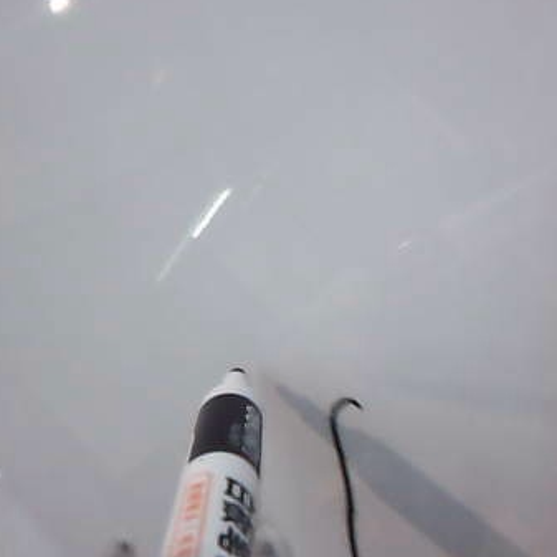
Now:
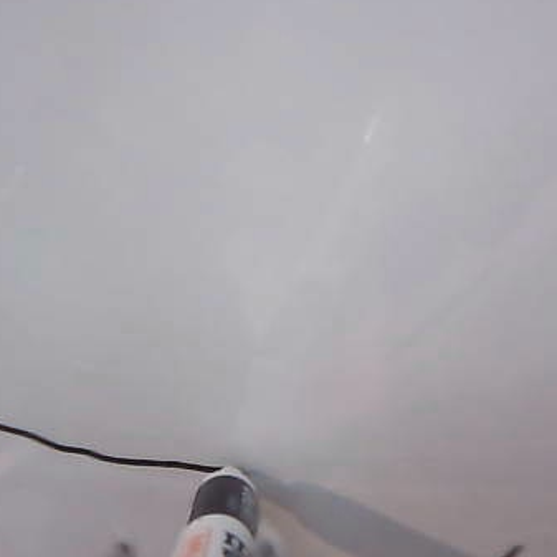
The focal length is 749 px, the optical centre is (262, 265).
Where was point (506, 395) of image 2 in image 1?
out of view
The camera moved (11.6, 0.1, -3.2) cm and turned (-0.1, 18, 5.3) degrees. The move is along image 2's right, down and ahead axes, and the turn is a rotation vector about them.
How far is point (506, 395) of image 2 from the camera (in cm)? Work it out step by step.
Same point in image 1: out of view, so can't triangulate
Estimated depth ≈ 17.2 cm
